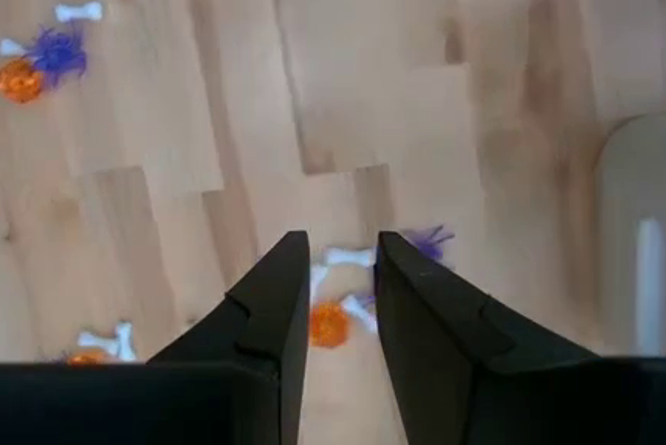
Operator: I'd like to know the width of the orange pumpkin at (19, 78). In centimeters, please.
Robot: Approx. 2.4 centimeters.
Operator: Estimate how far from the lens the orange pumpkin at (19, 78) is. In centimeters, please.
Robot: Approx. 26.7 centimeters.
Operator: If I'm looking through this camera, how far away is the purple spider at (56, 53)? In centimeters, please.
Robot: Approx. 26.5 centimeters.
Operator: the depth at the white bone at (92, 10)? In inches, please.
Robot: Approx. 10.3 inches.
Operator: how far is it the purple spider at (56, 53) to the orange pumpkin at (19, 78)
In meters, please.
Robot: Approx. 0.025 meters.
